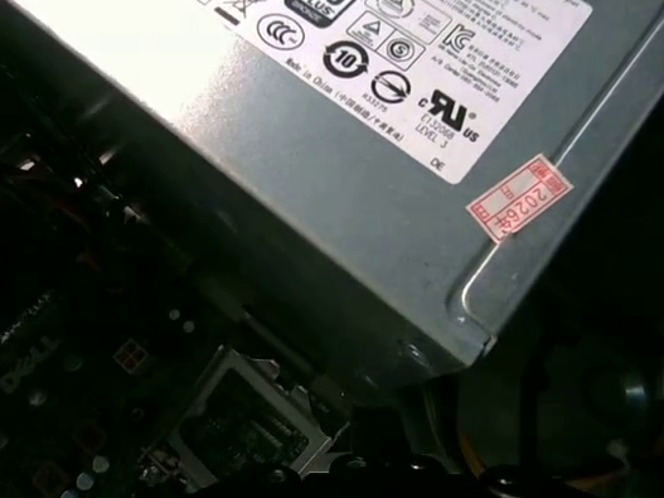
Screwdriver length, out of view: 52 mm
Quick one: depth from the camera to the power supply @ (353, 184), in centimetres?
6.9

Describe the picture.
A grey metal power supply with a white label and a red-and-white sticker sits above a dark circuit board inside a computer.

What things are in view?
Power supply, white label, red-and-white sticker, circuit board, CPU socket, cables

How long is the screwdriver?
52 mm

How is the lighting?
Dim, with a bright glare at upper left

